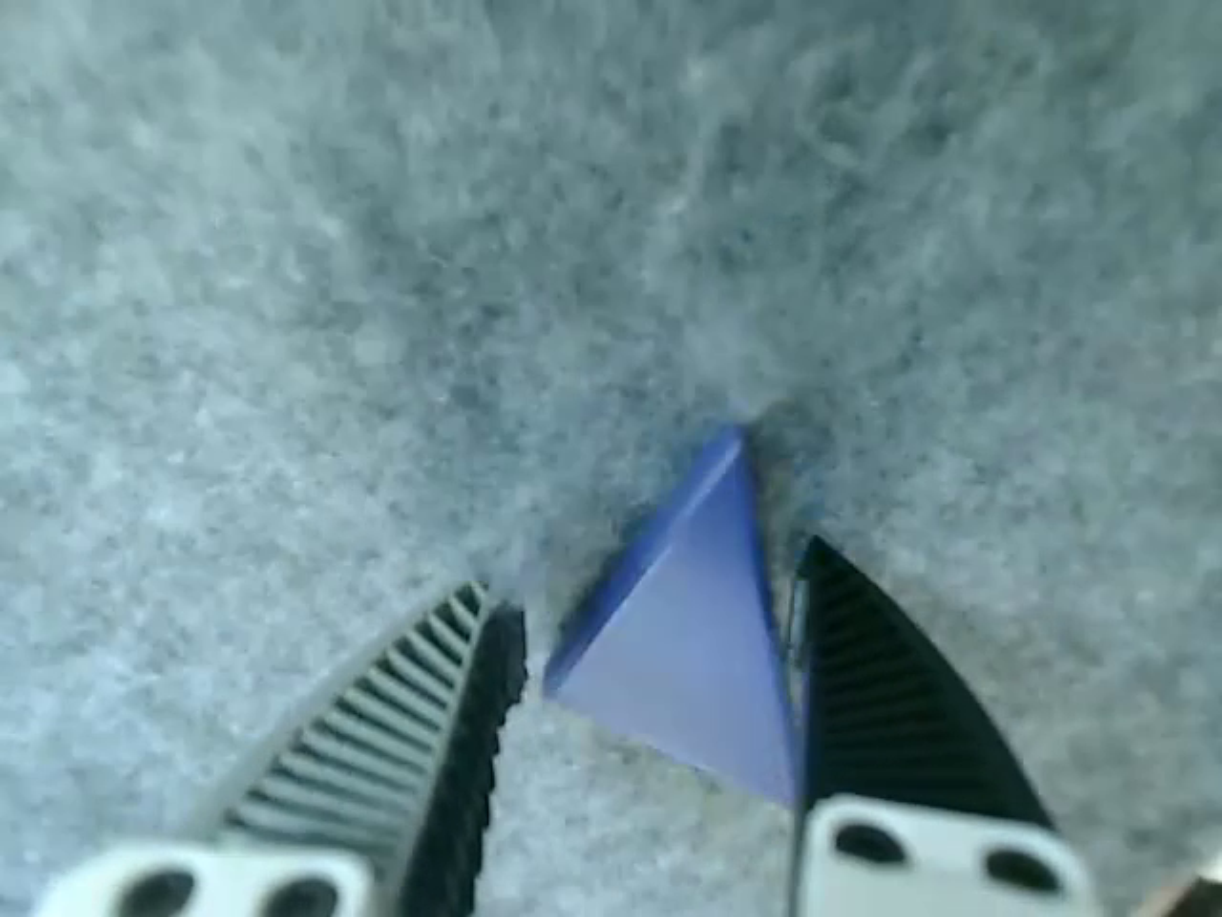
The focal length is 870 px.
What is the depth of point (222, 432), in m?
0.105
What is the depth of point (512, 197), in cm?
9.3
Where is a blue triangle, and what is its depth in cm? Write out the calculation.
Position in the image: (669, 658)
Edge pixels: (555, 650), (770, 614)
Apparent span = √((770 - 555)² + (650 - 614)²) = 218 px
Physical span ≈ 3.0 cm
Distance from the camera = focal length · physical span / apparent span = 870 · 3.0 / 218 = 12.0 cm
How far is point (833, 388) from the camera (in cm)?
10.4
